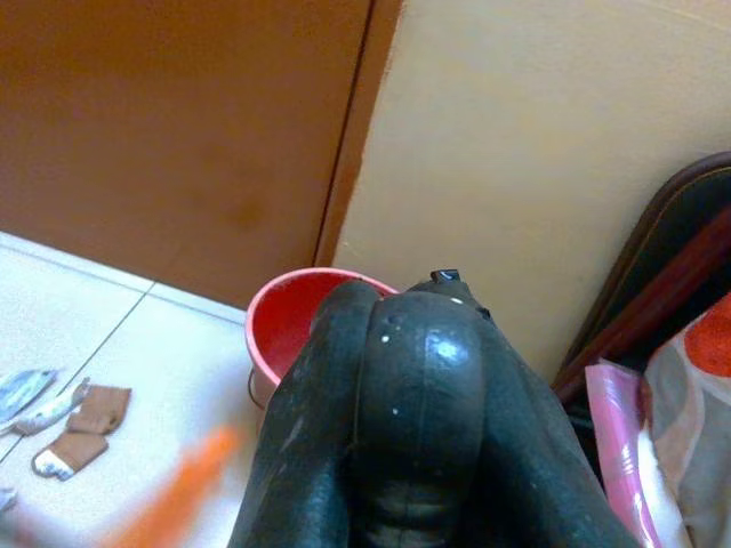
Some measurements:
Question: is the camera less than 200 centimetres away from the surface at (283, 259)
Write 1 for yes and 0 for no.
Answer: 1

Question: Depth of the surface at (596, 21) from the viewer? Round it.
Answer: Roughly 55 centimetres

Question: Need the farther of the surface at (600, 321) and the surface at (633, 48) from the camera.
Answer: The surface at (600, 321)

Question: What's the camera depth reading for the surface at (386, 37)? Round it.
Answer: Roughly 60 centimetres

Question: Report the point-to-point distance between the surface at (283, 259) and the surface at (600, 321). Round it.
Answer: Roughly 57 centimetres

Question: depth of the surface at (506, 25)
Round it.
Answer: Roughly 57 centimetres

